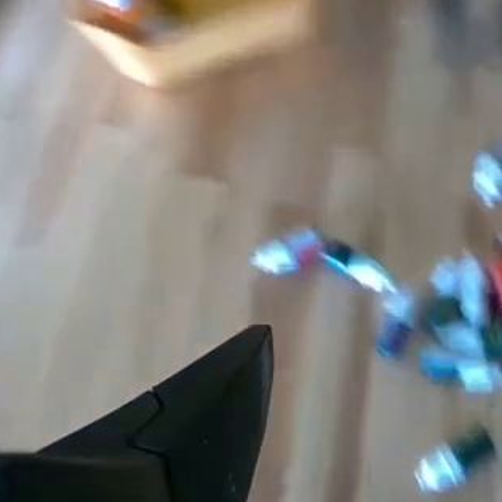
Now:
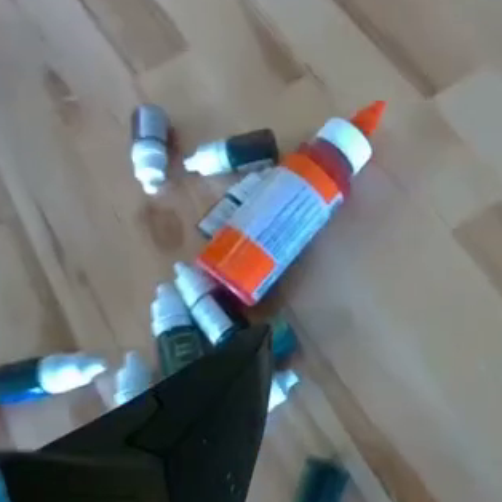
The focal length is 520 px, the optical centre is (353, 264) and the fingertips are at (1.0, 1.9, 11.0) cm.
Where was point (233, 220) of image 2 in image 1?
out of view
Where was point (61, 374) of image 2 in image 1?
[362, 269]
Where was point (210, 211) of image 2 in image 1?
out of view
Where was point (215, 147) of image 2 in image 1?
out of view
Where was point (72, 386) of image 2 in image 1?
[367, 284]
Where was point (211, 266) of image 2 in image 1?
out of view
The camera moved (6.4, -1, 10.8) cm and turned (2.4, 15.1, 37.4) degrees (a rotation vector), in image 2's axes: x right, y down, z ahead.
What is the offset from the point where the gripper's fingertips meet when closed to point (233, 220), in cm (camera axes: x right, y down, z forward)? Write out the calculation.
Same point in image 1: out of view, so can't triangulate
Estimated depth ≈ 23.6 cm
Right of the camera = (x - centre x) × depth / focal length = (233 - 353) × 23.6 / 520 = -5.4 cm
Down from the camera = (y - centre y) × depth / focal length = (220 - 264) × 23.6 / 520 = -2.0 cm
Offset = (right, down, depth) - fingertips = (-5.4, -2.0, 23.6) - (1.0, 1.9, 11.0) = (-6.4, -3.9, 12.6) cm
If I closed now, would that point be between the fingertips? no
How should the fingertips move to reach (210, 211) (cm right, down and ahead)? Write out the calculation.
Same point in image 1: out of view, so can't triangulate
Estimated depth ≈ 26.4 cm
Right of the camera = (x - centre x) × depth / focal length = (210 - 353) × 26.4 / 520 = -7.3 cm
Down from the camera = (y - centre y) × depth / focal length = (211 - 264) × 26.4 / 520 = -2.7 cm
Offset = (right, down, depth) - fingertips = (-7.3, -2.7, 26.4) - (1.0, 1.9, 11.0) = (-8.3, -4.6, 15.4) cm
If I closed now, would that point be between the fingertips? no
